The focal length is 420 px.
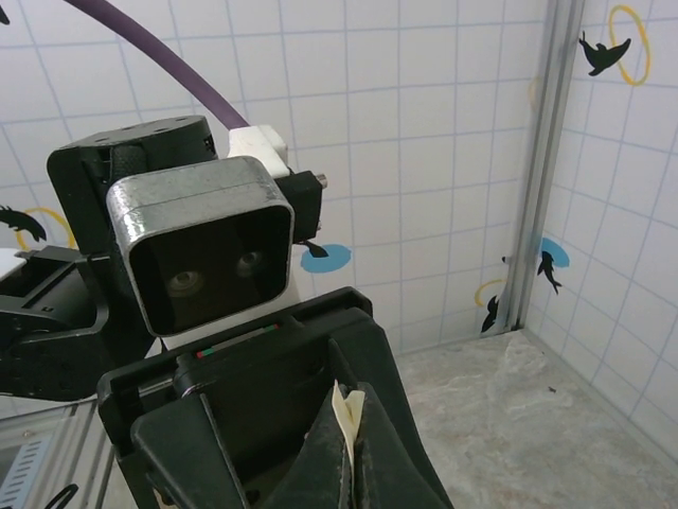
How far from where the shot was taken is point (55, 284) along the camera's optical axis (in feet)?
0.703

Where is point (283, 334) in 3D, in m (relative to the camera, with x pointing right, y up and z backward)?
(-0.021, -0.028, -0.145)

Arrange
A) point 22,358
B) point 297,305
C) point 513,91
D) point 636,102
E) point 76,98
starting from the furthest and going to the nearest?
1. point 513,91
2. point 636,102
3. point 76,98
4. point 22,358
5. point 297,305

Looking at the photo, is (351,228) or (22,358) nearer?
(22,358)

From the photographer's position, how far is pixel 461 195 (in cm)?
69.7

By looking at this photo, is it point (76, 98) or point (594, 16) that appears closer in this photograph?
point (76, 98)

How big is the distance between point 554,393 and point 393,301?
11.68 inches

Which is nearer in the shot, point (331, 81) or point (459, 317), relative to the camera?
point (331, 81)

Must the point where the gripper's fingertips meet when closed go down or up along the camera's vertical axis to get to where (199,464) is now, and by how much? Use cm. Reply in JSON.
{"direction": "down", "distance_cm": 1.9}

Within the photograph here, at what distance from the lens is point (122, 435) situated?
12.7 centimetres

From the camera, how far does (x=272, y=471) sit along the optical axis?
14.8 cm

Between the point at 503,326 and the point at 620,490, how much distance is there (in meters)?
0.367

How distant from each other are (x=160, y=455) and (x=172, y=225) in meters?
0.061

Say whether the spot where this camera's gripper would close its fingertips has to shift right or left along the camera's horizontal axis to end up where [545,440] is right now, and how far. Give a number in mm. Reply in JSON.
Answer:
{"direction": "right", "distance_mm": 280}

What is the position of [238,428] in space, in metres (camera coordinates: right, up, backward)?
(-0.034, -0.057, -0.135)

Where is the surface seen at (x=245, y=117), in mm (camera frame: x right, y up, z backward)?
(-131, 184, -553)

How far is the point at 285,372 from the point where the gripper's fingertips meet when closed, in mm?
48

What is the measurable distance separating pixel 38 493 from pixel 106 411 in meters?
0.585

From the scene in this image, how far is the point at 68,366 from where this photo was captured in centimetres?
19.5

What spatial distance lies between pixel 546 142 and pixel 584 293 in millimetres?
251

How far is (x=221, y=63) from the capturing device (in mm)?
517

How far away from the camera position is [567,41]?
598 mm

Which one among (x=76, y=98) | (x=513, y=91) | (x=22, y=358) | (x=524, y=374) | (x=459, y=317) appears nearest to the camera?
(x=22, y=358)

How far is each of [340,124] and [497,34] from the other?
26.3 centimetres

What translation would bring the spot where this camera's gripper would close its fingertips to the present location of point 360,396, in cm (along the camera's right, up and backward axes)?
(0.2, 0.6, 1.1)

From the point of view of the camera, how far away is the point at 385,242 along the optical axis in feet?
2.287

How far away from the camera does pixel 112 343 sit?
0.194m
